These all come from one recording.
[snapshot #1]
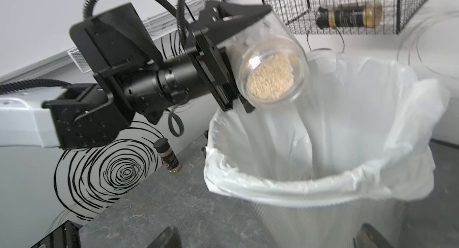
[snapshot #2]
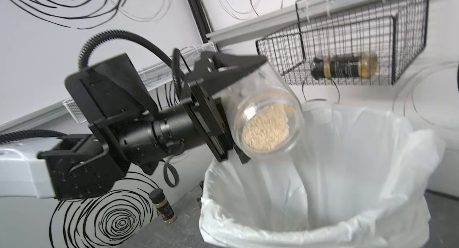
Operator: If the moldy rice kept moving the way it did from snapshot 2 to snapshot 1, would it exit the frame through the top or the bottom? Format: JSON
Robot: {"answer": "the top"}
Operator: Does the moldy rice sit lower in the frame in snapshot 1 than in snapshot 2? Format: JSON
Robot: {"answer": "no"}
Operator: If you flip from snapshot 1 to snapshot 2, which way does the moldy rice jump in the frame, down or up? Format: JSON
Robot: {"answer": "down"}
